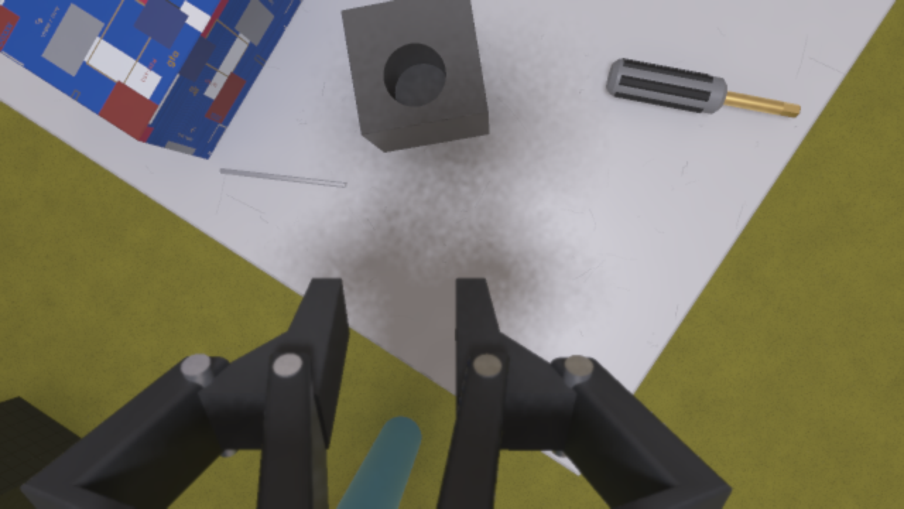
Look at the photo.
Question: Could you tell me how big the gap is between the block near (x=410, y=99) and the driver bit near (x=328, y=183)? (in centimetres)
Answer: 3.0 cm

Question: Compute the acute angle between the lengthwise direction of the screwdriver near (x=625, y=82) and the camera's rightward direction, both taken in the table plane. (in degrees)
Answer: 12°

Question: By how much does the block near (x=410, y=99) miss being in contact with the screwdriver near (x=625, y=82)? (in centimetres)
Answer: 7.3 cm

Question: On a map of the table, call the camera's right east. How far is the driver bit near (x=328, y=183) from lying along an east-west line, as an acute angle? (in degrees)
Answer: 7°

